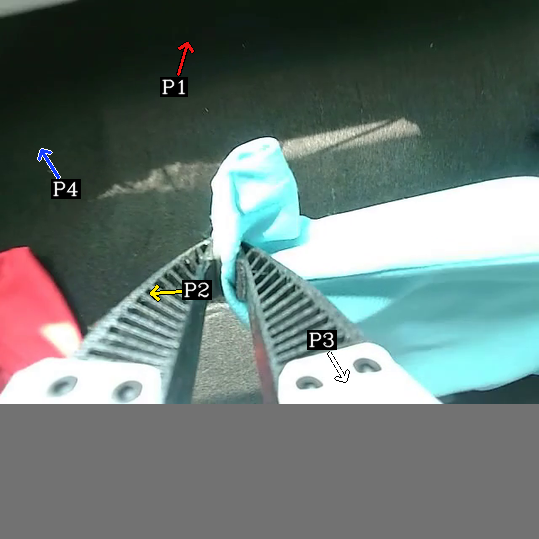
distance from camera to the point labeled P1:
33.9 centimetres
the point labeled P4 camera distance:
33.8 centimetres
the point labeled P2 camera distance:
10.2 centimetres
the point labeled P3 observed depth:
7.3 centimetres
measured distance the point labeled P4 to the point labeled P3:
34.5 centimetres
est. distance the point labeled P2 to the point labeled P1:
28.9 centimetres
